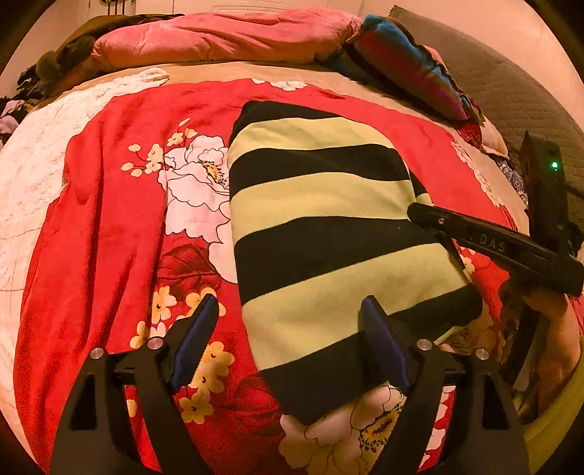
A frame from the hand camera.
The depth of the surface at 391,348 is 7.1 cm.
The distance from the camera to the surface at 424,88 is 50.3 cm.
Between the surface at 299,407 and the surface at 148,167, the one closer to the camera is the surface at 299,407.
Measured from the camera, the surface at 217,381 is 12.6 cm away.
